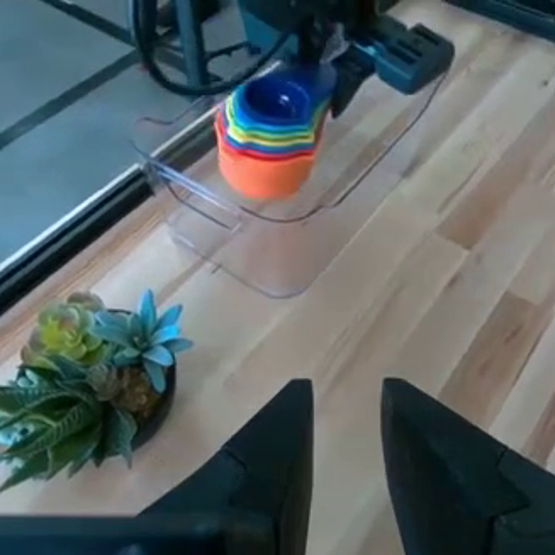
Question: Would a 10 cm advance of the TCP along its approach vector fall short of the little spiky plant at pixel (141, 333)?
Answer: Yep.

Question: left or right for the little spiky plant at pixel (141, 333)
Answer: My answer: left.

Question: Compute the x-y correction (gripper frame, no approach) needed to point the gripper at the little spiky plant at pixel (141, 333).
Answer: Go 10.9 cm to the left and 7.3 cm down.

